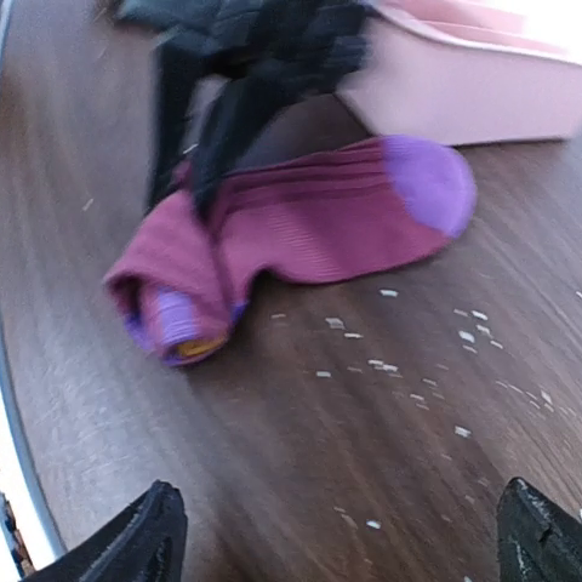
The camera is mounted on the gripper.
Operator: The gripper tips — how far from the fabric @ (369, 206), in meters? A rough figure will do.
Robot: Something like 0.15 m.
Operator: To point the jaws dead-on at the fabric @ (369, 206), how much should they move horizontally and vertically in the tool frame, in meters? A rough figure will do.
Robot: Shift 0.02 m right and 0.04 m up.
